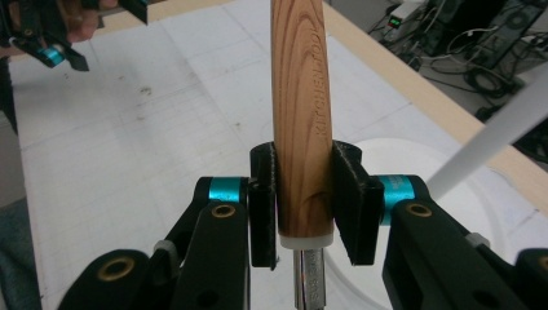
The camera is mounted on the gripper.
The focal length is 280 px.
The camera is thirty centimetres above the tabletop.
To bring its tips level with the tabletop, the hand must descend twenty centimetres.
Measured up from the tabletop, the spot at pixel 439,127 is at zero centimetres.
